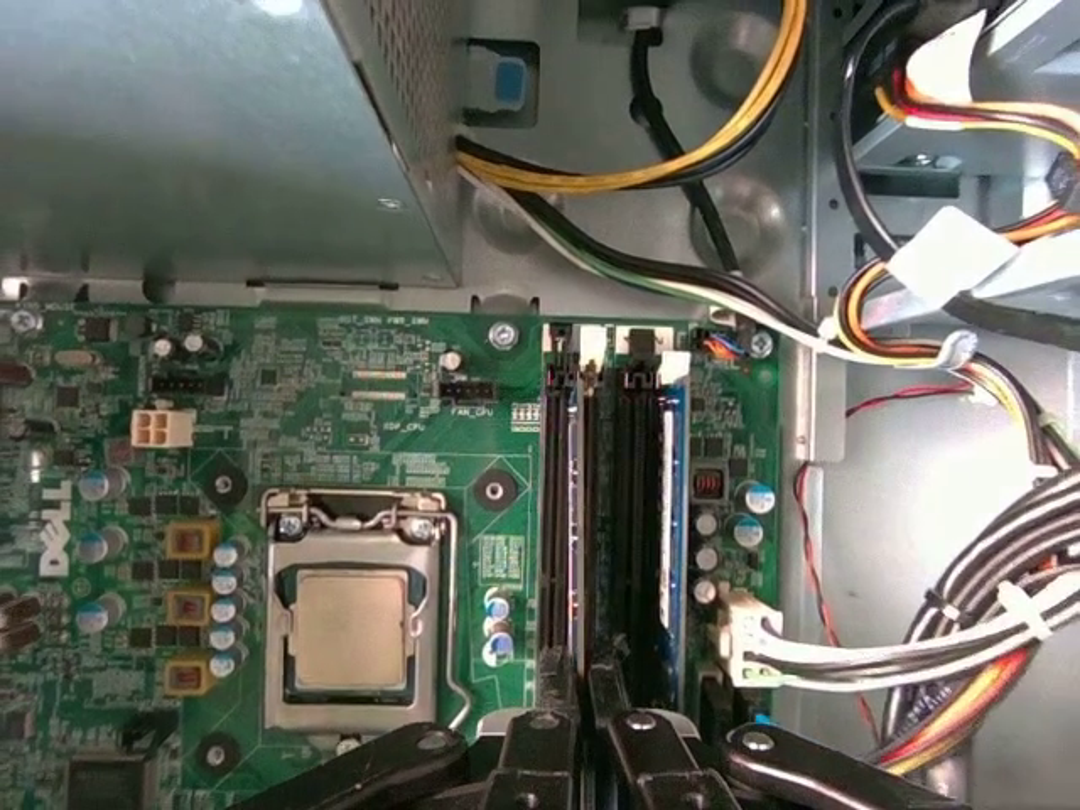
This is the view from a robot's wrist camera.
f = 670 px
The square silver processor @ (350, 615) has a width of 31mm.
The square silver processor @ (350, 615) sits 181mm from the camera.
